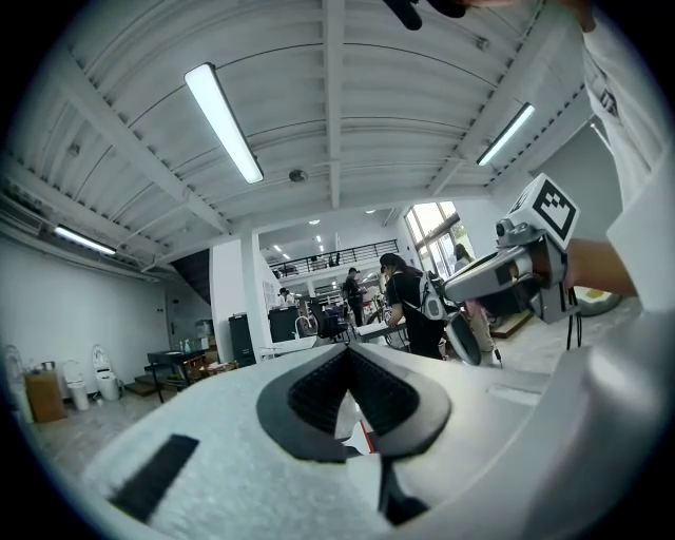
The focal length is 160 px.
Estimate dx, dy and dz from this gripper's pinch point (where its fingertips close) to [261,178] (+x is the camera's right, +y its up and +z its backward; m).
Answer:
(-0.866, 0.998, -1.350)

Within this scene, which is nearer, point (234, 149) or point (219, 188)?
point (234, 149)

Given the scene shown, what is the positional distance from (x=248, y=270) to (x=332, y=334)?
1.97 meters

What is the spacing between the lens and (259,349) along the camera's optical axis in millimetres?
1973

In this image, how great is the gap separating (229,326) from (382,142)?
3.84m

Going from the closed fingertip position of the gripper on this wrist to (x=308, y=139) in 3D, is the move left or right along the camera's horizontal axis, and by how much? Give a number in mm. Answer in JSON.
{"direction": "left", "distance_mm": 377}

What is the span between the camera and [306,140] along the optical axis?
4.828 feet

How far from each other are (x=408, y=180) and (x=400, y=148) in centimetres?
86.2

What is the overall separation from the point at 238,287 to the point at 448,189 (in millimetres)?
4955

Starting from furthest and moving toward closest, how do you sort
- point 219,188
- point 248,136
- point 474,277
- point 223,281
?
point 223,281 > point 219,188 > point 248,136 > point 474,277

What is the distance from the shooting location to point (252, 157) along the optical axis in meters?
1.19

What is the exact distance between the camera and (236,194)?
1.94 metres

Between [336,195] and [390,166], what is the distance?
926 millimetres

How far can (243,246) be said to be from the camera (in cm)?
238.5

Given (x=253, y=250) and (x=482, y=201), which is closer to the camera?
(x=253, y=250)

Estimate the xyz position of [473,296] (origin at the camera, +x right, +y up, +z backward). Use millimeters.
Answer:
(144, -32, -146)

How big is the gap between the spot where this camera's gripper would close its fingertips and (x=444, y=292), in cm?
13.6

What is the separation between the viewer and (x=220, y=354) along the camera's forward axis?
2158mm

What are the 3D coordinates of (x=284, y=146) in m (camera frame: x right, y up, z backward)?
(-0.640, 1.351, -1.462)

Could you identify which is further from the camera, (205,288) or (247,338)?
(205,288)

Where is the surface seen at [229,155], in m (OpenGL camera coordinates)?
(-1.005, 1.004, -1.075)

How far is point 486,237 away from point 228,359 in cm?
659.7

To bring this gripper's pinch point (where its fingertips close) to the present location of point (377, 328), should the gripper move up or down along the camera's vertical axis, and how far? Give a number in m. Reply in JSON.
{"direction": "down", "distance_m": 0.755}

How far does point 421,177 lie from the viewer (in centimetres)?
249.0

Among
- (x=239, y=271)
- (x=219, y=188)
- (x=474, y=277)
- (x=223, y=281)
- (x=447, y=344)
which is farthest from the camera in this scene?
(x=239, y=271)

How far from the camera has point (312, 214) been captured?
8.431 feet

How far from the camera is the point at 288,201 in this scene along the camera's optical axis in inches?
96.22
